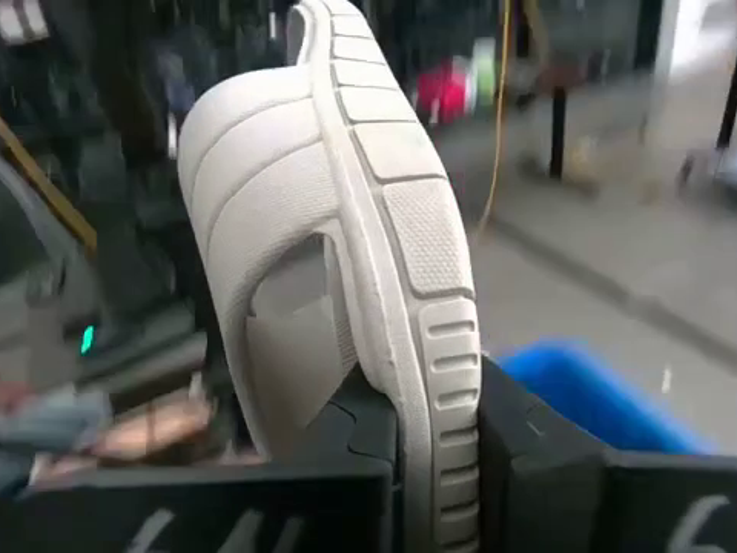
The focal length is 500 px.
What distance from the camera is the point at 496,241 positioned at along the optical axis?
2.924 m

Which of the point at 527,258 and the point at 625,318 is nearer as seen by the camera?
the point at 625,318

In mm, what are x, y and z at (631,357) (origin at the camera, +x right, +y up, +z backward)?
(1076, -329, -2003)

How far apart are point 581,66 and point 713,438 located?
2.072 m

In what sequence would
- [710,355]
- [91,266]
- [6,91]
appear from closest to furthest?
[91,266]
[710,355]
[6,91]

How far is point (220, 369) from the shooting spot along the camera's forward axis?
2.450 feet

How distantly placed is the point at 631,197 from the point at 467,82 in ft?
4.606

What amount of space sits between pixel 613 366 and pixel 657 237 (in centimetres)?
110.8

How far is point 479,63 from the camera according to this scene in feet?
8.333

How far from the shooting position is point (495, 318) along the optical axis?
2351 mm

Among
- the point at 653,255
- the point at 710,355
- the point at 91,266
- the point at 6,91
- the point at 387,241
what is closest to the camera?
the point at 387,241

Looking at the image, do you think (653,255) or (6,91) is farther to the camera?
(6,91)

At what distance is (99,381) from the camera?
96.0cm

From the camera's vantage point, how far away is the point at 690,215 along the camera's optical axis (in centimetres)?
282.9

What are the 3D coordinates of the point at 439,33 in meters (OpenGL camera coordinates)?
(0.567, 1.928, -3.914)

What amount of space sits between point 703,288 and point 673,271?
17.7 cm

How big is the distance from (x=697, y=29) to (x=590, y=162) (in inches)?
94.54

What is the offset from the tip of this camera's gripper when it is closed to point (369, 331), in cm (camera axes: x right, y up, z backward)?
(-1.2, 1.0, 2.8)

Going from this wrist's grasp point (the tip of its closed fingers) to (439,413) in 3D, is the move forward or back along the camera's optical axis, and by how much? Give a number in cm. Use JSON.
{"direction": "back", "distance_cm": 3.1}

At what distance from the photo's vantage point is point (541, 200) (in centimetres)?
328.4

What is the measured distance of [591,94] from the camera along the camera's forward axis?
4.996 metres

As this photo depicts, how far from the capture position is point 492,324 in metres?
2.313

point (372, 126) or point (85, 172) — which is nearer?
point (372, 126)

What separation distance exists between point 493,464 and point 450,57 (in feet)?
14.428

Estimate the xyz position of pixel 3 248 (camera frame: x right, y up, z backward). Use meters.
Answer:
(-2.392, 0.186, -3.270)

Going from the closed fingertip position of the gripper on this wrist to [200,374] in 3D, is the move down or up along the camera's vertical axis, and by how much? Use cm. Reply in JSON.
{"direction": "down", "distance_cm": 17.3}

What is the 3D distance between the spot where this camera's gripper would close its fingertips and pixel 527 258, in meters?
2.765
